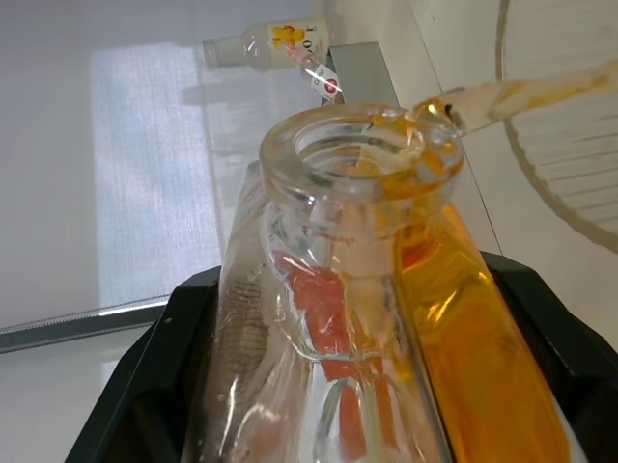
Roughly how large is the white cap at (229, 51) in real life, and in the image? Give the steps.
Actual size ~ 5.5 cm
Endpoints: (205, 55), (244, 49)
Size in pixels = sqrt((244 - 205)**2 + (55 - 49)**2) = 39 px
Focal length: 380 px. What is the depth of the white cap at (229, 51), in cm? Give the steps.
Distance from the camera = focal length * actual size / size in pixels = 380 * 5.5 / 39 = 53.6 cm
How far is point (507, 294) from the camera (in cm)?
7.3
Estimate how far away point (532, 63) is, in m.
0.19
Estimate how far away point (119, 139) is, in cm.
67.9
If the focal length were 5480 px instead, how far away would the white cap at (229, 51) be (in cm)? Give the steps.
Distance from the camera = focal length * actual size / size in pixels = 5480 * 5.5 / 39 = 772.8 cm
